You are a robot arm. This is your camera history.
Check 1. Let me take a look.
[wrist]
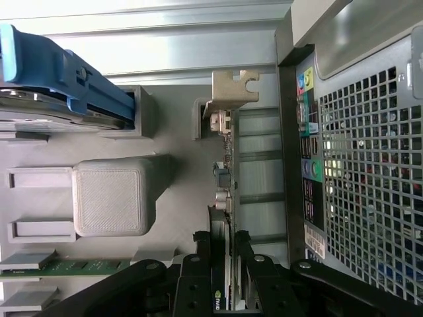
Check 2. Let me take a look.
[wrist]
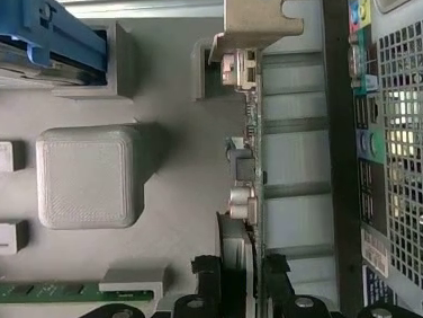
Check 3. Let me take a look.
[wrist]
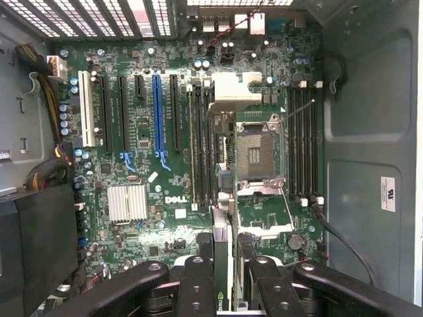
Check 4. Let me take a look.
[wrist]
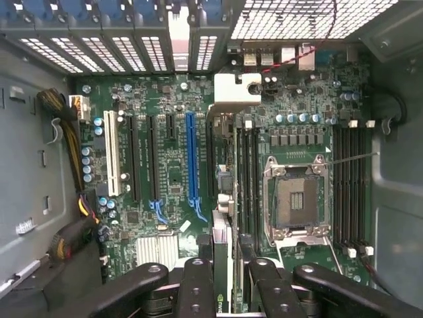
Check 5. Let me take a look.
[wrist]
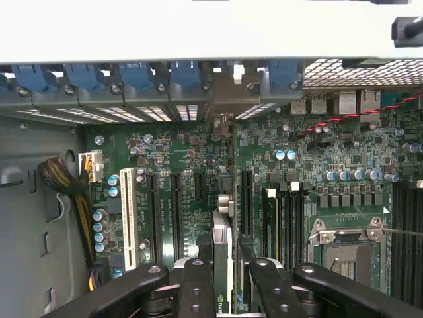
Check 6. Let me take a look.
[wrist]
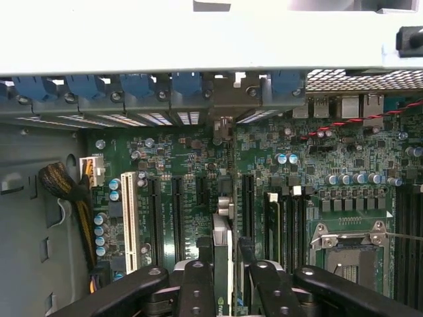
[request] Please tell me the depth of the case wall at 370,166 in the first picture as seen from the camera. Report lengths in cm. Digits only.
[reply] 13.3
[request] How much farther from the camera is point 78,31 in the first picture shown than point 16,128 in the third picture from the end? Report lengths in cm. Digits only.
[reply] 5.1
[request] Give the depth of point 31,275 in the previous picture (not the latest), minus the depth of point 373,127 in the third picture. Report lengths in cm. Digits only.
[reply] -9.1
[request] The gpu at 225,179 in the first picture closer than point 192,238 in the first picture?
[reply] yes
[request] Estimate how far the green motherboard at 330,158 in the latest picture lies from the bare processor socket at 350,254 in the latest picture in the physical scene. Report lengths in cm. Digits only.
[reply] 9.1
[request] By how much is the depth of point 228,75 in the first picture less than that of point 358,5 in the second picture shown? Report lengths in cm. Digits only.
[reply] 12.0
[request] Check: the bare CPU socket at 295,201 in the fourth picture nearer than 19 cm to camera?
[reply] no
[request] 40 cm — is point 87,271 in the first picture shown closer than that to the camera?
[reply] yes
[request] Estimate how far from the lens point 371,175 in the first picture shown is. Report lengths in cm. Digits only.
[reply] 13.2
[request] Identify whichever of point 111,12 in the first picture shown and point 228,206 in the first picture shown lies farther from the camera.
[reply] point 111,12 in the first picture shown
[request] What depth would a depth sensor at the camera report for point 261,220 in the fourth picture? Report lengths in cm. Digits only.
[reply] 29.0
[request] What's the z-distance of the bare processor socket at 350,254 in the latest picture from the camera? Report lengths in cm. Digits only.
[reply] 23.8
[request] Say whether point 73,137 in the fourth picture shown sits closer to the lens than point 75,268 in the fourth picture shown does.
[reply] no
